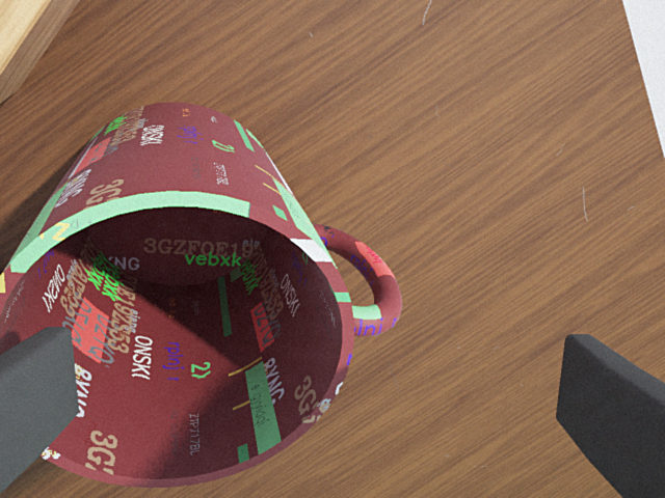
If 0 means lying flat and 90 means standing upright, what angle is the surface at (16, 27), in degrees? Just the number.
0
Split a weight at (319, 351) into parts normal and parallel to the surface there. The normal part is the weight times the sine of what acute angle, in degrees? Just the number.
1
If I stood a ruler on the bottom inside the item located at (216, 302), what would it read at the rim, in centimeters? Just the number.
10.9
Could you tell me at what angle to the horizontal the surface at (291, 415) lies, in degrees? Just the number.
89
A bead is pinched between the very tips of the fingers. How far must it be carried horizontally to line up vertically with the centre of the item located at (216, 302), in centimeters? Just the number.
3.2
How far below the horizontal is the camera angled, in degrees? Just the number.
60
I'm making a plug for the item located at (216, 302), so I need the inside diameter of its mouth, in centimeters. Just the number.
8.7
